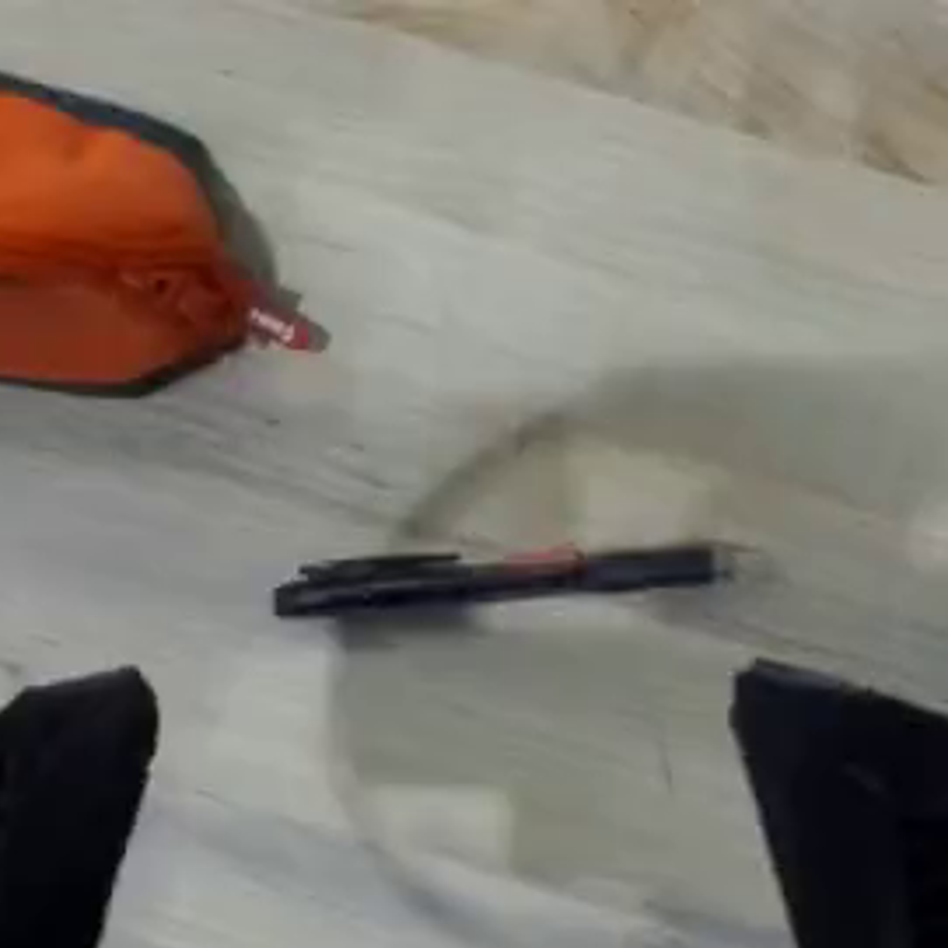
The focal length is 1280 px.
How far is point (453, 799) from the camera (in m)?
0.387
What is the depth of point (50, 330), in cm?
33.4
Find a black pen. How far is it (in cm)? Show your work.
Position in the image: (376, 582)
Edge pixels: (276, 592), (729, 556)
Apparent size = √((729 − 276)² + (592 − 556)²) = 454 px
True size ≈ 13.2 cm
Distance from the camera = focal length × true size ÷ apparent size = 1280 × 13.2 ÷ 454 = 37.2 cm
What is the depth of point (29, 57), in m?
0.371
